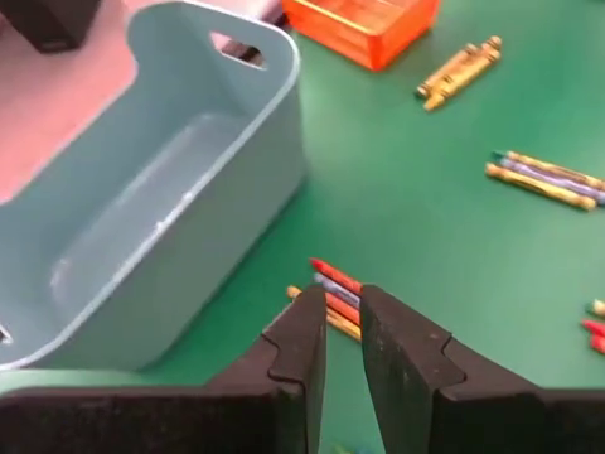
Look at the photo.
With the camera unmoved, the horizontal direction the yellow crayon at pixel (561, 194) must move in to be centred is left.
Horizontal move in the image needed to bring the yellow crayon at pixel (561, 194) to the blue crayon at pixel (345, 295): left.
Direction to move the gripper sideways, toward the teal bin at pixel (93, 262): left.
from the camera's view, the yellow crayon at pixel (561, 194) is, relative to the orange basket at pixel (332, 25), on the right.
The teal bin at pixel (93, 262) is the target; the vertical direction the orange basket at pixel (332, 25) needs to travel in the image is down.
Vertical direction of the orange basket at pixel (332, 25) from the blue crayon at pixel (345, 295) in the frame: up
